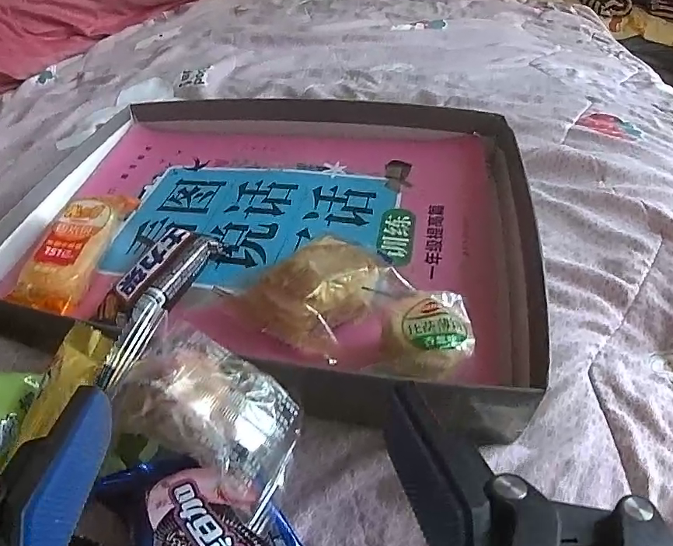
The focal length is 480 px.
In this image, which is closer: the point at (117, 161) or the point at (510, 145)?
The point at (510, 145).

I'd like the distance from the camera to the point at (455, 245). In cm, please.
Around 26 cm.

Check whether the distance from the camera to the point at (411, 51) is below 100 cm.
Yes.

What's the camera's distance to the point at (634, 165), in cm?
Around 33 cm.

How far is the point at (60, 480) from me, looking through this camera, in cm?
Around 7 cm.

